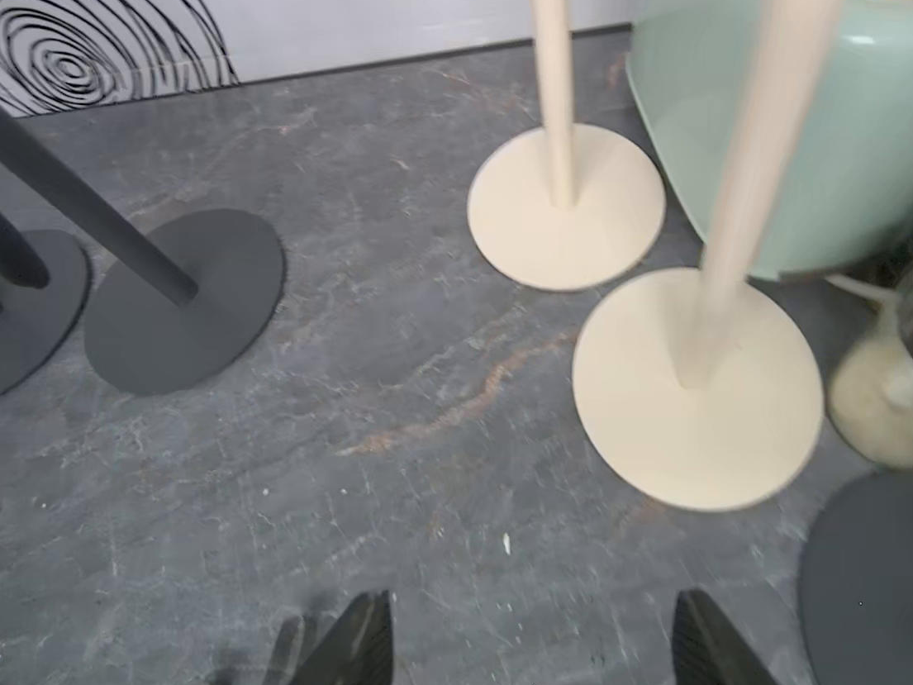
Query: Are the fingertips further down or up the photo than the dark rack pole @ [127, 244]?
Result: down
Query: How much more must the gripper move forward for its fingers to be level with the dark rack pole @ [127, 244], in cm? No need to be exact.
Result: about 25 centimetres
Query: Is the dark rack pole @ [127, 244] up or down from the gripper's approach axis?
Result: down
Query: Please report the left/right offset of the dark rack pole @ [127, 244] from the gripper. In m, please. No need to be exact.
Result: 0.25 metres left
